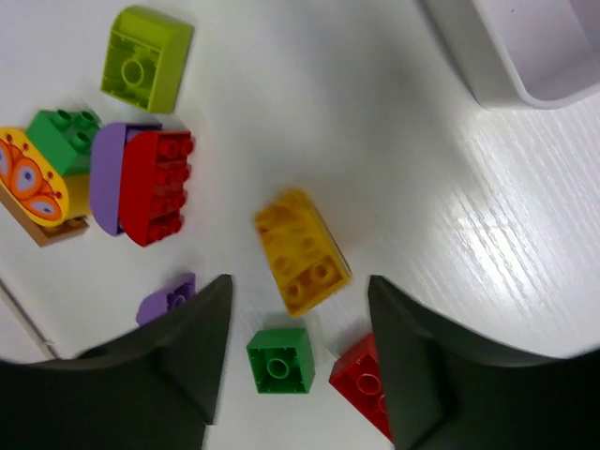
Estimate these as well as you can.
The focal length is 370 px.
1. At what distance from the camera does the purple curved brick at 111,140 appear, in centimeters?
Looks like 19.0 cm.
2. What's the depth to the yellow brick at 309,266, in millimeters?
175 mm, roughly.
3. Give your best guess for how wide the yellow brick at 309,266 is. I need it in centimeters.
Maybe 3.3 cm.
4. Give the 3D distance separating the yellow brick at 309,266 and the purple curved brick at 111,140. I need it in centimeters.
Close to 12.2 cm.
